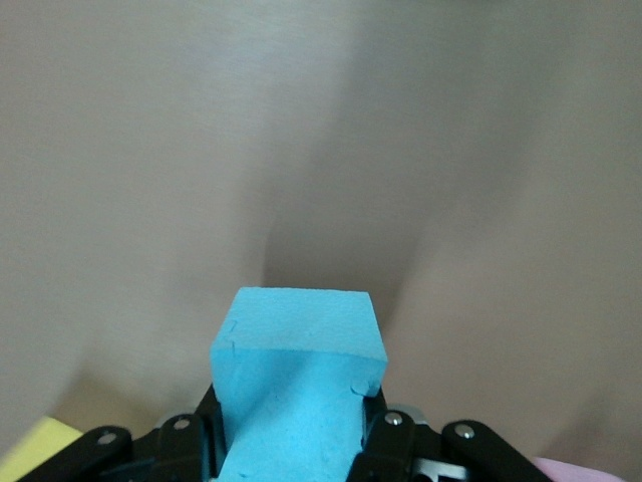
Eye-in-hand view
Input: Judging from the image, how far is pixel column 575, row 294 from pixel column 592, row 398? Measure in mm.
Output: 68 mm
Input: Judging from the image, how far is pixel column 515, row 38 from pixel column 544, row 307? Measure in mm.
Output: 147 mm
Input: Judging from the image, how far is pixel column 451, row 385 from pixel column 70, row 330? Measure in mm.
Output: 209 mm
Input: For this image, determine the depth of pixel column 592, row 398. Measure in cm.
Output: 23.4 cm
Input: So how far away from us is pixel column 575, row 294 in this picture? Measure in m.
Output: 0.222 m
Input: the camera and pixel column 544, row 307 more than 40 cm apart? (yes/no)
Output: no
